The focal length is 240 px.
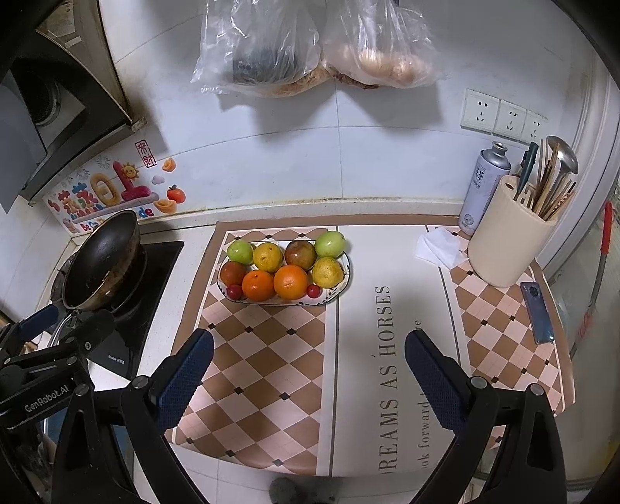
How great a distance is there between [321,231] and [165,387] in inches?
20.93

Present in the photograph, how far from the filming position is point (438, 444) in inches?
10.37

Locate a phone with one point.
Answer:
[537,312]

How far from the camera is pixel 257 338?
0.430 metres

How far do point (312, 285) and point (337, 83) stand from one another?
0.389 m

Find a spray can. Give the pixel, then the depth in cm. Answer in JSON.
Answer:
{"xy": [483, 186], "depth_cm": 40.6}

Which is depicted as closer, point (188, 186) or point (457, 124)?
point (457, 124)

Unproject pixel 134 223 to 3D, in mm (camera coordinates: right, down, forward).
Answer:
(-442, -102, 488)

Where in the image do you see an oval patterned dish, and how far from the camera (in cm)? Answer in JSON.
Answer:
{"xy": [346, 277], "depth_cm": 45.6}

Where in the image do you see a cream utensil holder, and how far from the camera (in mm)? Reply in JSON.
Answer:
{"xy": [512, 240], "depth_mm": 329}

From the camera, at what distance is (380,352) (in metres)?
0.385

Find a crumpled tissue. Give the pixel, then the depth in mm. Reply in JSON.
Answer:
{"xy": [440, 246], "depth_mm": 493}

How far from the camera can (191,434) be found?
12.46 inches

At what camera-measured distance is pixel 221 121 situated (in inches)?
16.37

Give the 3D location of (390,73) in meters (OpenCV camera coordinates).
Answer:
(0.115, -0.266, 0.242)

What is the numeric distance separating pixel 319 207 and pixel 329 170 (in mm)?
105

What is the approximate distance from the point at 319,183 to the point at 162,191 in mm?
439

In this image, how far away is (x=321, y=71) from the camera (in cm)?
29.9

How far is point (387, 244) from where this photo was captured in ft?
1.737

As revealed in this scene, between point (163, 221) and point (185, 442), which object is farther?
point (163, 221)

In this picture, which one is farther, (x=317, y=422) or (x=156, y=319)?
(x=156, y=319)

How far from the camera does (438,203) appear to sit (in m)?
0.541
